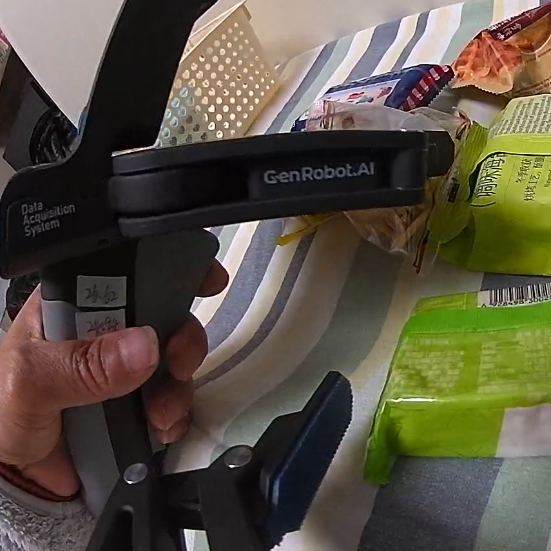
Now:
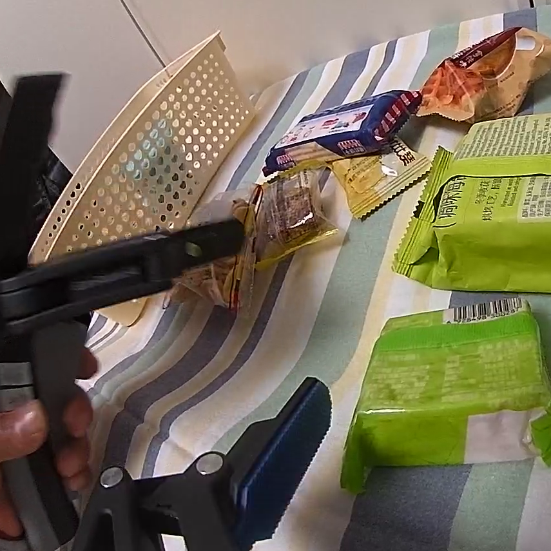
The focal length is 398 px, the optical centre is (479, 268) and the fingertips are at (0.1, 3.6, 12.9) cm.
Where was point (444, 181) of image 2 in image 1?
[482, 157]
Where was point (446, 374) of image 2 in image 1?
[483, 362]
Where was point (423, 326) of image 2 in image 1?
[456, 308]
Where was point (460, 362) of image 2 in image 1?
[497, 349]
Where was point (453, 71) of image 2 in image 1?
[490, 43]
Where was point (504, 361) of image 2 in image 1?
[544, 350]
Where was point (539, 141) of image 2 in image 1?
out of view
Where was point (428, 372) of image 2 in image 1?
[462, 358]
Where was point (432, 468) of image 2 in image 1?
[461, 461]
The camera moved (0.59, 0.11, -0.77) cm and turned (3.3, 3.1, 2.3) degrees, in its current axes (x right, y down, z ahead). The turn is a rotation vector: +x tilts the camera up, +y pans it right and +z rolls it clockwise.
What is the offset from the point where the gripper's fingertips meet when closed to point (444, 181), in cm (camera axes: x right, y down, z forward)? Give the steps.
In image 1: (482, 157)
Lens distortion: small
Without the rotation = (482, 157) rotated by (-3.3, -3.1, -2.3) degrees = (457, 182)
Shift in x = 457 - 444 = 13 px
Pixels from centre = 457 - 479 = -22 px
Depth = (focal length * move right - pixels from centre * move ahead) / shift = (398 * 0.59 - (-22) * (-0.77)) / 13 = (234.82 - 16.94) / 13 = 217.88 / 13 = 16.8 cm
Right of the camera = (x - centre x) * depth / focal length = (444 - 479) * 16.8 / 398 = -1.5 cm
Down from the camera = (y - centre y) * depth / focal length = (181 - 268) * 16.8 / 398 = -3.7 cm
From the fingertips = (right, down, depth) - fingertips = (-1.5, -3.7, 16.8) - (0.1, 3.6, 12.9) = (-1.6, -7.3, 3.9) cm
Between the fingers? no
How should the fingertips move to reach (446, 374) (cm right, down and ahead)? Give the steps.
In image 1: (483, 362)
Lens distortion: small
Without the rotation = (483, 362) rotated by (-3.3, -3.1, -2.3) degrees = (466, 387)
Shift in x = 466 - 446 = 20 px
Pixels from centre = 466 - 479 = -13 px
Depth = (focal length * move right - pixels from centre * move ahead) / shift = (398 * 0.59 - (-13) * (-0.77)) / 20 = (234.82 - 10.01) / 20 = 224.81 / 20 = 11.2 cm
Right of the camera = (x - centre x) * depth / focal length = (446 - 479) * 11.2 / 398 = -0.9 cm
Down from the camera = (y - centre y) * depth / focal length = (374 - 268) * 11.2 / 398 = 3.0 cm
From the fingertips = (right, down, depth) - fingertips = (-0.9, 3.0, 11.2) - (0.1, 3.6, 12.9) = (-1.0, -0.6, -1.7) cm
Between the fingers? maybe
